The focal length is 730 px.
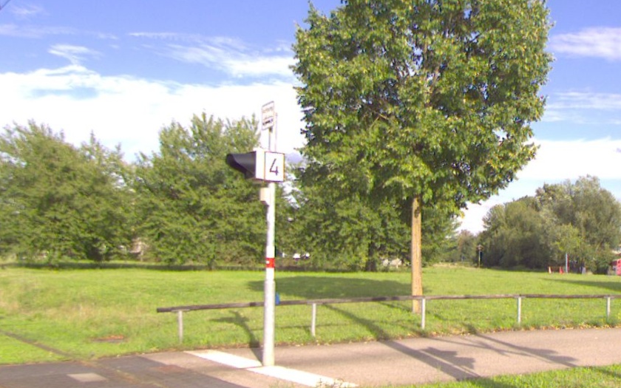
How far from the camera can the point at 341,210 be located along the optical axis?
40.6 m

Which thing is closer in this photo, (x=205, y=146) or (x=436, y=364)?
(x=436, y=364)

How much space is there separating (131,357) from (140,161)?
35.7 meters

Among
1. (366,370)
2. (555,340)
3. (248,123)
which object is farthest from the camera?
(248,123)

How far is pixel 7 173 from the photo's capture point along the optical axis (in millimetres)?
49148

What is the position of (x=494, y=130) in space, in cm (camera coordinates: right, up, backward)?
(451, 152, -1780)

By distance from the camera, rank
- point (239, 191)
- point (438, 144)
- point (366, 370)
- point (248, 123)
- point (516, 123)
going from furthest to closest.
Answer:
point (248, 123)
point (239, 191)
point (516, 123)
point (438, 144)
point (366, 370)

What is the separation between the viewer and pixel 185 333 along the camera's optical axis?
12.5 meters

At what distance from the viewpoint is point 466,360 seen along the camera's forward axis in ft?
33.9

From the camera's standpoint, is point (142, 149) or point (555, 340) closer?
point (555, 340)

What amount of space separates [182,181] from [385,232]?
466 inches

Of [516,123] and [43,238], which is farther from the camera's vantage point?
[43,238]

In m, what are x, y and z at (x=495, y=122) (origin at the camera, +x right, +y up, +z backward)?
(3.85, 1.45, -15.10)

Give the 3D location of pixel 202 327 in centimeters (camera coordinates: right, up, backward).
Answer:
(-199, -243, -1402)

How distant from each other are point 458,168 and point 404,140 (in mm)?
2938

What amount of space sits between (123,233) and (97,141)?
585 centimetres

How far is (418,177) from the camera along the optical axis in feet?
53.0

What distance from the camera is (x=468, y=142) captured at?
1549 centimetres

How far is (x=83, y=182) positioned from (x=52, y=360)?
35.8 metres

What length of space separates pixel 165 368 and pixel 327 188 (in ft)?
27.1

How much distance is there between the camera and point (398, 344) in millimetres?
12163

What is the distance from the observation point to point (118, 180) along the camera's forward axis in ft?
160

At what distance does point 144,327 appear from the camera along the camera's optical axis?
14937mm
